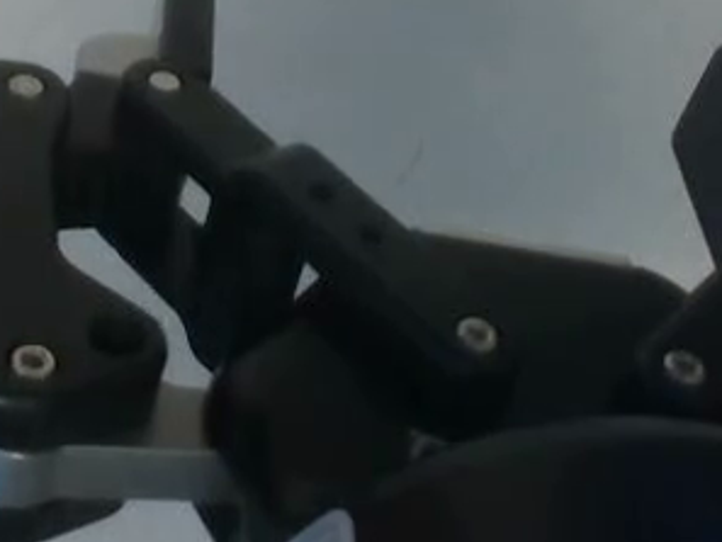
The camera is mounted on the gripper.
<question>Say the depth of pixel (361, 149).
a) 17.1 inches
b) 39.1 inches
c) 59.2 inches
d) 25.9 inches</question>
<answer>a</answer>
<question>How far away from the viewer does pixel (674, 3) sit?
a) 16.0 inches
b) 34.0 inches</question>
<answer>a</answer>
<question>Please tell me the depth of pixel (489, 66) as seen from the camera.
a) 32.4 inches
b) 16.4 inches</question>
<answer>b</answer>
